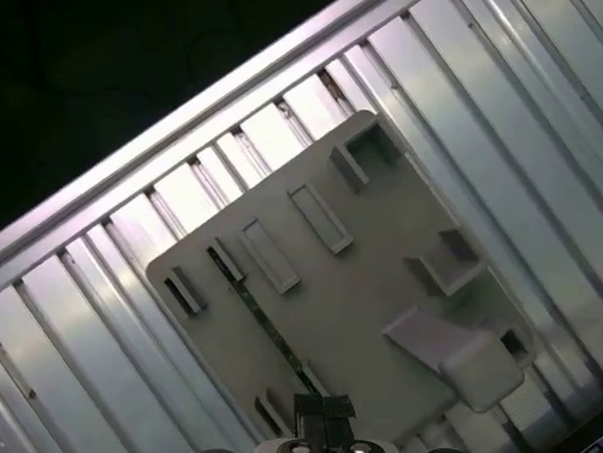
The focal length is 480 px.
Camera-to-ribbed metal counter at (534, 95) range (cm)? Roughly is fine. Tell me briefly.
37 centimetres or so.
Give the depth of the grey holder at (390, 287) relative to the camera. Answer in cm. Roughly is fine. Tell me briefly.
35 centimetres from the camera.
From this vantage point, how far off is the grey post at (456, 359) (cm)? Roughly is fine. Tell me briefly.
Looks like 22 centimetres.
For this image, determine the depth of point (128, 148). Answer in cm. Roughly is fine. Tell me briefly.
36 centimetres or so.
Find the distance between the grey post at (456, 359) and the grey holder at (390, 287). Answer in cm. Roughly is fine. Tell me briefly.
Somewhere around 14 centimetres.
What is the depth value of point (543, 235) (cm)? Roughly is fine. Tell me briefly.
37 centimetres or so.
